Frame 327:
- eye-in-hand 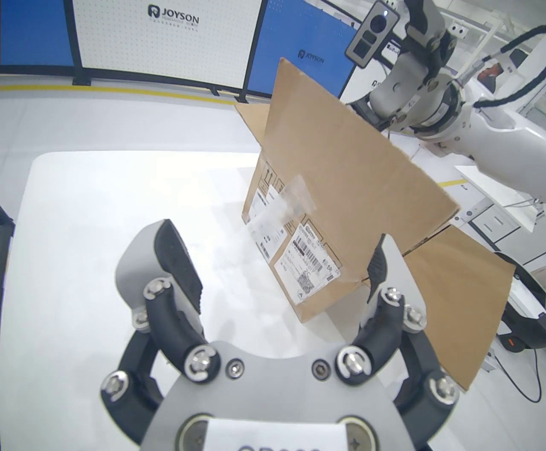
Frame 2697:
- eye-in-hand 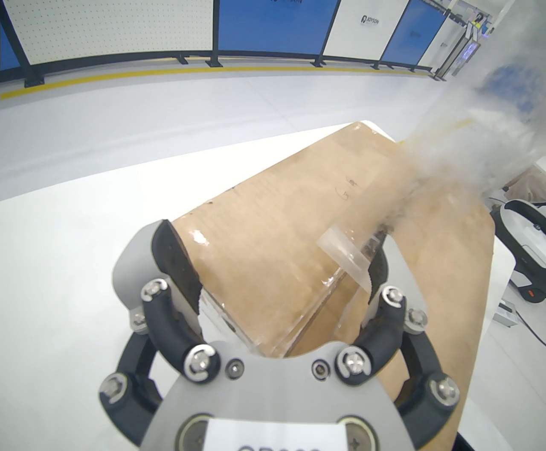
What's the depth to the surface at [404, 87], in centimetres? 325.2 centimetres
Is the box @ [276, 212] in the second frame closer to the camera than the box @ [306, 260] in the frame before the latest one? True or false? True
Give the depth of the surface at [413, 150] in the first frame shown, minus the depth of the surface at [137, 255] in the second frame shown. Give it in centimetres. 359.5 centimetres
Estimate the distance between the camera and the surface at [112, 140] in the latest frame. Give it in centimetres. 120.3 centimetres
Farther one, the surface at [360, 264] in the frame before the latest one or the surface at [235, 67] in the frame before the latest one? The surface at [235, 67] in the frame before the latest one
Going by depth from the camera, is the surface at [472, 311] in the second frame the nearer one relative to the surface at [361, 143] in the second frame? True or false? True
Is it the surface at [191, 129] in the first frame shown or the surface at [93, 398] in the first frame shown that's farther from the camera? The surface at [191, 129] in the first frame shown
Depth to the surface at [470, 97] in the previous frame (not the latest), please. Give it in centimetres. 20.8 centimetres
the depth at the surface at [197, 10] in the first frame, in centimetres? 160.5 centimetres
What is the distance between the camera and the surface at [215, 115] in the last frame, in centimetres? 157.3 centimetres
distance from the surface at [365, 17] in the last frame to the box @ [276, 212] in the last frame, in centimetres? 388.6 centimetres
